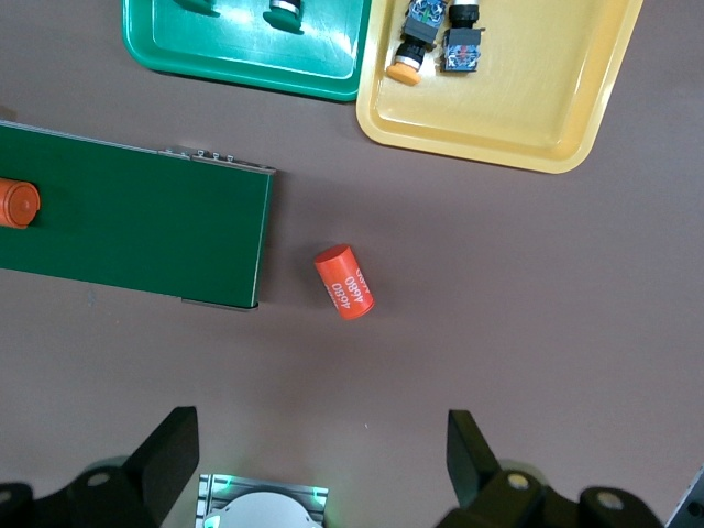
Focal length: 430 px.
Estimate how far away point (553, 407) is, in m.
0.62
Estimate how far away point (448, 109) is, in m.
0.47
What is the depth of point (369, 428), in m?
0.62
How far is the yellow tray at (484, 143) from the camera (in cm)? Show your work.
Real size ~ 26.7 cm
Edge pixels: (360, 86), (612, 86)
Size in pixels = 612 - 360 = 252 px
Depth = focal length * real size / size in pixels = 430 * 26.7 / 252 = 45.6 cm
